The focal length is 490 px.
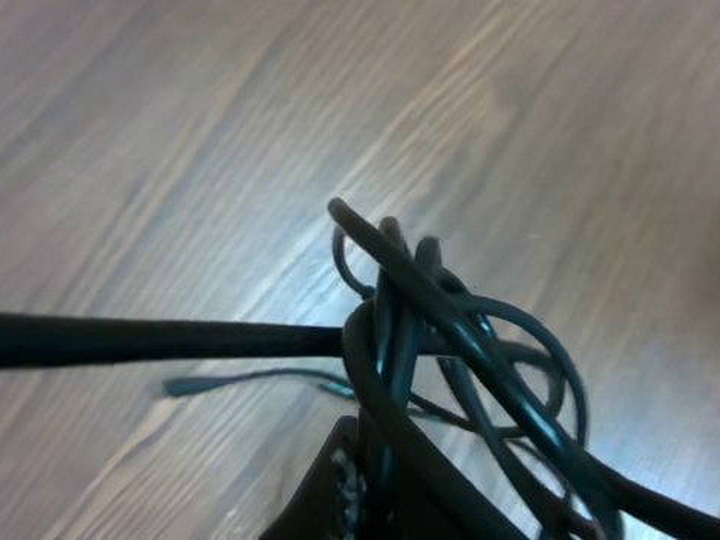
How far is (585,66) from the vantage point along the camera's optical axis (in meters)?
0.396

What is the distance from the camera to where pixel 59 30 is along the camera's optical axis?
0.389 m

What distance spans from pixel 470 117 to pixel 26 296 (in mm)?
349

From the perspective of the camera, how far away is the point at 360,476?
73 millimetres

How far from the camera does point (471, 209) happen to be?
1.202 ft

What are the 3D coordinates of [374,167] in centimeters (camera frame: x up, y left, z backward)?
(7.8, -1.1, -37.1)

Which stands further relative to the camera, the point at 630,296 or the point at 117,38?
the point at 117,38

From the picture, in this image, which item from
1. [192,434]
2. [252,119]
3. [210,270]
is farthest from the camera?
[252,119]

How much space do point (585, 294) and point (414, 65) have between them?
224 mm

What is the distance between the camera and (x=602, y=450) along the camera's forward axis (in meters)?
0.331

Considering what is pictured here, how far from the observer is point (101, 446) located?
32.5 cm

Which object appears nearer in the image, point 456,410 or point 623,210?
point 456,410

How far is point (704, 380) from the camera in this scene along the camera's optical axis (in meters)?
0.343

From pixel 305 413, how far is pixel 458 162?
0.217 meters

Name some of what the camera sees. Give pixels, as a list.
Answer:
- cables (422, 324)

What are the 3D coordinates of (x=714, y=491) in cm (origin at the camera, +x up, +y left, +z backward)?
(-15.4, -24.8, -32.7)

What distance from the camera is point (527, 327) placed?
338 millimetres

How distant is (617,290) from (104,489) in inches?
15.01
